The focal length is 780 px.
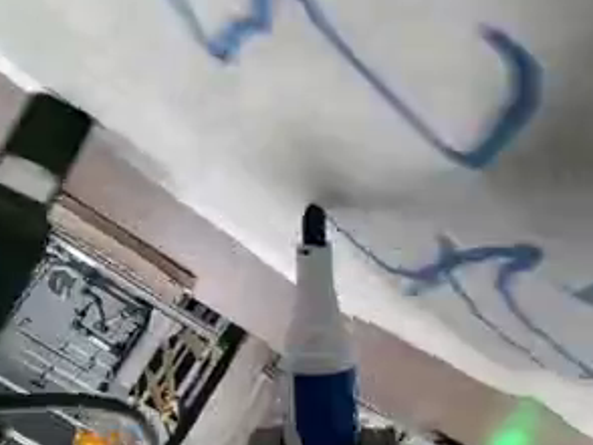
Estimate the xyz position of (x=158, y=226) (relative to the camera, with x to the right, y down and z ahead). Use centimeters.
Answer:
(-9.7, 0.2, 56.8)

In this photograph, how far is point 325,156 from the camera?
0.124 metres

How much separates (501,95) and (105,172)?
376 millimetres

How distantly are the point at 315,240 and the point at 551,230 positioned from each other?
0.059 metres

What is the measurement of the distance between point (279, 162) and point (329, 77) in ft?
0.165

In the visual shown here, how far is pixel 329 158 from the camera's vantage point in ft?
0.404

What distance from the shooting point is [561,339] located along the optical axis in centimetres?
14.0

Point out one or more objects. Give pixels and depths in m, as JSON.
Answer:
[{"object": "marker", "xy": [321, 407], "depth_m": 0.140}]

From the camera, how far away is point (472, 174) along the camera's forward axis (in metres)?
0.096

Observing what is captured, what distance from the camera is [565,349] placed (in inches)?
5.72

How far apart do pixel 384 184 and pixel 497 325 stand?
58mm

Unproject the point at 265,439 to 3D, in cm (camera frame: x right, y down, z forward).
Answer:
(-0.5, 4.0, 14.5)

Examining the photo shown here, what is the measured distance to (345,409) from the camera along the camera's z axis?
0.141 m

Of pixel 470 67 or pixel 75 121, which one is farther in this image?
pixel 75 121

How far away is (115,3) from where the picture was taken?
11.6 cm

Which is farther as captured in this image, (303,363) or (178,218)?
(178,218)

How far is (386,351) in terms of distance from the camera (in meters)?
0.426

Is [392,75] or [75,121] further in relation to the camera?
[75,121]
